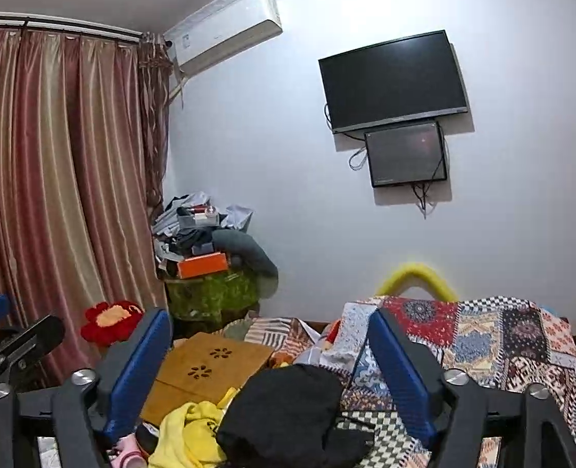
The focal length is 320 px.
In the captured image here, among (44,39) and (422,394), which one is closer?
(422,394)

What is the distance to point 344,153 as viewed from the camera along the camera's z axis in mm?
1642

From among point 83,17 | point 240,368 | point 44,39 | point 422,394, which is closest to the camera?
point 422,394

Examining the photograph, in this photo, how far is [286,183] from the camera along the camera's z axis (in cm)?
185.3

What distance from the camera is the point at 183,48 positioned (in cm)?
188.4

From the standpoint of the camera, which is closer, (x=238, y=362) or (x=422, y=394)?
(x=422, y=394)

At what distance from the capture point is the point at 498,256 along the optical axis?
4.352 ft

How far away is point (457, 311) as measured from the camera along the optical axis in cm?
84.6

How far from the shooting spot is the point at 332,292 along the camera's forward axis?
1.84 metres

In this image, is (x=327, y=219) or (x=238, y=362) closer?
(x=238, y=362)

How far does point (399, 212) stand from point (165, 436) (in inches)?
55.97

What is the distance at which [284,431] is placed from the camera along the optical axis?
0.48 metres

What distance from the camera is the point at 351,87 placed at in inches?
57.85

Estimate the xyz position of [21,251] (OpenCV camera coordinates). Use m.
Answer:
(-1.347, 0.092, 1.180)

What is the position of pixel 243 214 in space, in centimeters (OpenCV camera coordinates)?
(-28.5, -12.5, 200.6)

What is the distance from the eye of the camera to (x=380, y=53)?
1346 mm

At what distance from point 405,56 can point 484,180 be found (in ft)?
2.32

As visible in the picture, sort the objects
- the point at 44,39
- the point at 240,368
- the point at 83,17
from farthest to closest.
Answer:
1. the point at 83,17
2. the point at 44,39
3. the point at 240,368

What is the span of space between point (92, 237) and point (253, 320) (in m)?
1.08

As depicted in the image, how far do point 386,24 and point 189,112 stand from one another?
4.910 feet

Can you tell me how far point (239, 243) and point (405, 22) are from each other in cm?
155.2

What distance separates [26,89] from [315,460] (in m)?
2.08

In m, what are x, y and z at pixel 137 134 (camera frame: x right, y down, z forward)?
(-1.021, -0.683, 1.903)
